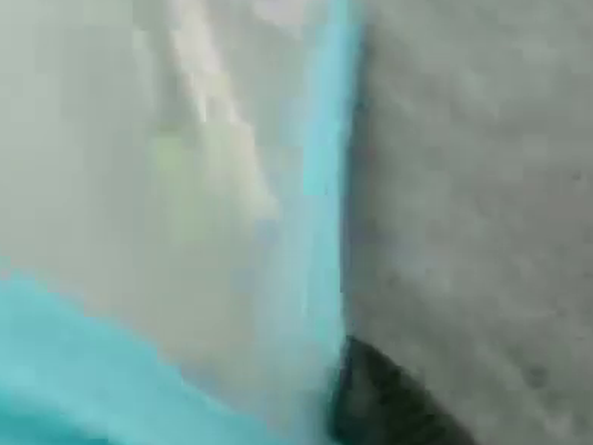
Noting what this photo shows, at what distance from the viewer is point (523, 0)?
0.827 ft

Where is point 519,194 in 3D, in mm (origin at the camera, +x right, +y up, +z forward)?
(72, 9, 223)

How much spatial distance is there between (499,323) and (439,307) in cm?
1.8

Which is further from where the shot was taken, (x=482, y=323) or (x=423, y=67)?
(x=423, y=67)

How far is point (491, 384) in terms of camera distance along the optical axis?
0.198 metres

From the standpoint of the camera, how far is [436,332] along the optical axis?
0.667 ft

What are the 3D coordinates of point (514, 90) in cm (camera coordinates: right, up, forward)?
(7.4, 4.5, 23.8)

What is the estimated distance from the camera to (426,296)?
208 millimetres

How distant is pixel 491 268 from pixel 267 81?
3.49 inches

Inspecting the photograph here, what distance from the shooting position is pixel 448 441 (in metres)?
0.102

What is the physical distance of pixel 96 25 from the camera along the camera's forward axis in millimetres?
200

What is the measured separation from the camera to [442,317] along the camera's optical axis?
0.673ft

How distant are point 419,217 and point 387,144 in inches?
1.07

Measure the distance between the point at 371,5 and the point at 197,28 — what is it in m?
0.074

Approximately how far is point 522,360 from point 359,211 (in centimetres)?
6.7

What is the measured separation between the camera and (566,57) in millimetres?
244

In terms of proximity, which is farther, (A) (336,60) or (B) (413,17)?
(B) (413,17)

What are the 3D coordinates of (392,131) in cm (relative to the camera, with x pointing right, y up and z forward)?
(3.2, 3.0, 22.9)

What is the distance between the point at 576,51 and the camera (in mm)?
245
